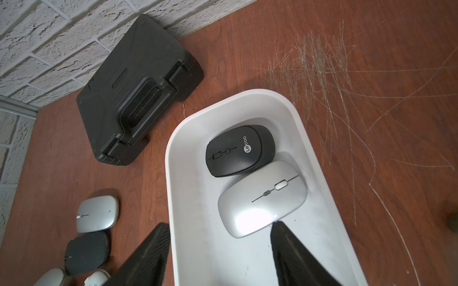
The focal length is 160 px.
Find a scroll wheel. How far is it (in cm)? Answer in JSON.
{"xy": [279, 186], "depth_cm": 18.6}
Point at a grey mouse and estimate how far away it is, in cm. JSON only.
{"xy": [99, 210], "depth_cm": 29.9}
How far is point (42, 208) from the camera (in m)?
0.400
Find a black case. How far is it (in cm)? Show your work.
Position in the image: (150, 73)
Edge pixels: (90, 142), (176, 41)
Apparent size = √((176 - 90)² + (142 - 41)²) = 133 px
True size ≈ 22.2 cm
Depth = focal length × true size / apparent size = 160 × 22.2 / 133 = 26.7 cm
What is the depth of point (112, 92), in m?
0.294
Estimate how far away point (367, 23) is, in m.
0.217
